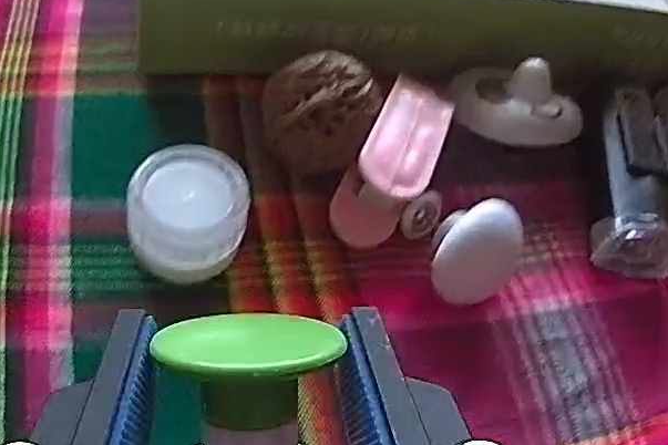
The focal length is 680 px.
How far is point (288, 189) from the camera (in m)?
0.18
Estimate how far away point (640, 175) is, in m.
0.17
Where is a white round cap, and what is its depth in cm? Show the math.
Location: (186, 194)
Edge pixels: (188, 145), (188, 282)
Size in pixels = 282 - 145 = 137 px
Real size ~ 3.2 cm
Depth = focal length * real size / size in pixels = 680 * 3.2 / 137 = 15.9 cm
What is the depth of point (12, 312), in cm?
14.6
